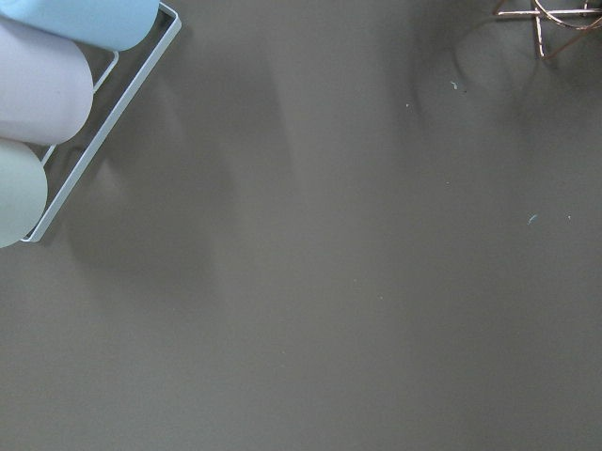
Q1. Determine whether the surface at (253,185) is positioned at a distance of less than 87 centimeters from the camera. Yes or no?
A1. yes

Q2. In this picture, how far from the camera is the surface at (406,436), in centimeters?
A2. 37.0

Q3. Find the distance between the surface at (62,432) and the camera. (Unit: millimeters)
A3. 360

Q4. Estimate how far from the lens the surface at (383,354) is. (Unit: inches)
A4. 14.7

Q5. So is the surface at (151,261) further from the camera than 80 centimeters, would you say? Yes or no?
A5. no

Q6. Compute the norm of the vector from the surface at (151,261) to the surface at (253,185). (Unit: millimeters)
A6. 108

